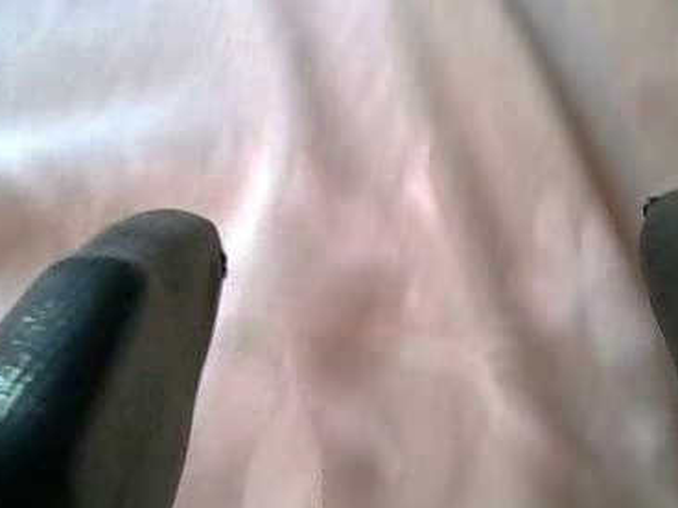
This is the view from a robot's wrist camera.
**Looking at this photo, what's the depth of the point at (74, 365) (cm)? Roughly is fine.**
6 cm

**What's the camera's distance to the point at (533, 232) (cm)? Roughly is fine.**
16 cm

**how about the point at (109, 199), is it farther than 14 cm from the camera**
yes

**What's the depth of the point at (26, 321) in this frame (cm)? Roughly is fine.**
7 cm

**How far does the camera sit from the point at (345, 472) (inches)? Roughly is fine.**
6 in

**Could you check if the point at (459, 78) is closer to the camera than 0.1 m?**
no

